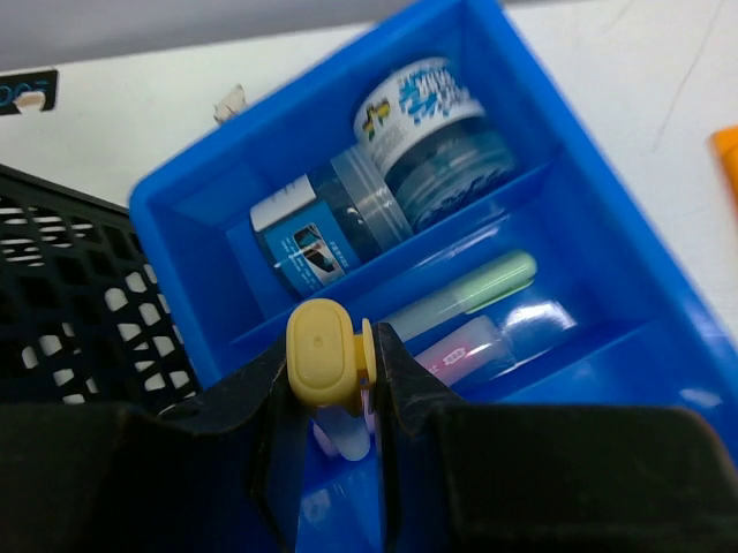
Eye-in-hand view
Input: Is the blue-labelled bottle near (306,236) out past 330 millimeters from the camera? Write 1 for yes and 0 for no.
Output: 0
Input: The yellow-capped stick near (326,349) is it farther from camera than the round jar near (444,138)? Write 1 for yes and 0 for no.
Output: 0
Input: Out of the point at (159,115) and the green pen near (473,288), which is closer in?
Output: the green pen near (473,288)
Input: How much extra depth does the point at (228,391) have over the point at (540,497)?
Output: 58 millimeters
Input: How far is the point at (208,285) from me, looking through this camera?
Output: 239 millimeters
